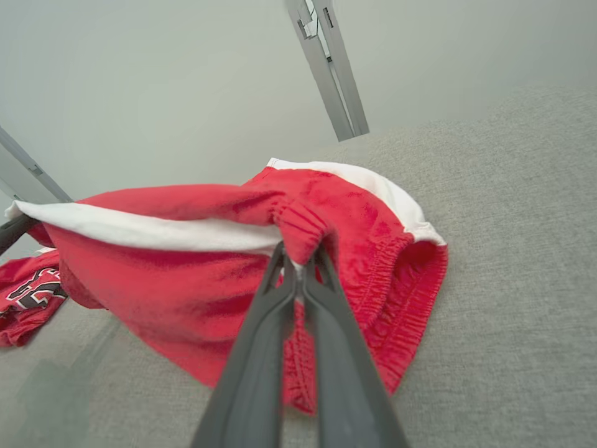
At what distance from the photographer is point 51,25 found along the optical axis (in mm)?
669

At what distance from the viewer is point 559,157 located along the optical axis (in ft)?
0.741

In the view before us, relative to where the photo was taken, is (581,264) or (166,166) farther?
(166,166)

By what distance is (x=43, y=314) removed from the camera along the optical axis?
368 millimetres

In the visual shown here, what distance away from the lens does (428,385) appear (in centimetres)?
15.3

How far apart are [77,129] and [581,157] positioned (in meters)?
1.074

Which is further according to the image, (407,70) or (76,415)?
(407,70)

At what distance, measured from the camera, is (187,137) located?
79.9 cm

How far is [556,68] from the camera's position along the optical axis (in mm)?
544

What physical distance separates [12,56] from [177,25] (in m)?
0.502

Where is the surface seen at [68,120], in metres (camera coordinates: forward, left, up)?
(0.839, 0.656, 0.295)

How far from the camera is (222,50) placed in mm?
642

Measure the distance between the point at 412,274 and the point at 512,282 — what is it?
52 millimetres

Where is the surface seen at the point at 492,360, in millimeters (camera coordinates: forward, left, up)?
(149, -94, -66)

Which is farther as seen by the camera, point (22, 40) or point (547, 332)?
point (22, 40)

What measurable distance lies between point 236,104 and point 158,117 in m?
0.226

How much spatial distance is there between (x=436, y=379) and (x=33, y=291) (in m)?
0.460

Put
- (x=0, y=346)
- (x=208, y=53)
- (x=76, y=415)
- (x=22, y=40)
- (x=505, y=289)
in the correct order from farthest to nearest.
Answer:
(x=22, y=40)
(x=208, y=53)
(x=0, y=346)
(x=76, y=415)
(x=505, y=289)

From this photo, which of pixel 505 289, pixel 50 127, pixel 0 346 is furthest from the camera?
pixel 50 127

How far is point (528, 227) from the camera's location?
0.192 meters

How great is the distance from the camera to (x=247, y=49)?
2.072 feet

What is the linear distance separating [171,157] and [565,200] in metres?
0.860

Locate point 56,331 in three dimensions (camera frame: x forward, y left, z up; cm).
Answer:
(34.5, 28.3, -12.6)
